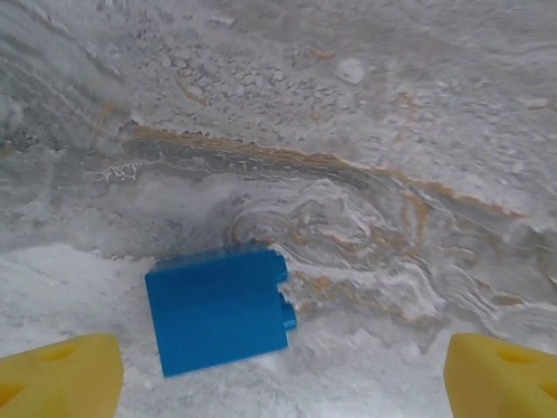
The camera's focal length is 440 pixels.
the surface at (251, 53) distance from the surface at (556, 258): 155 mm
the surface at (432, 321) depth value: 179 mm
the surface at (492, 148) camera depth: 183 mm
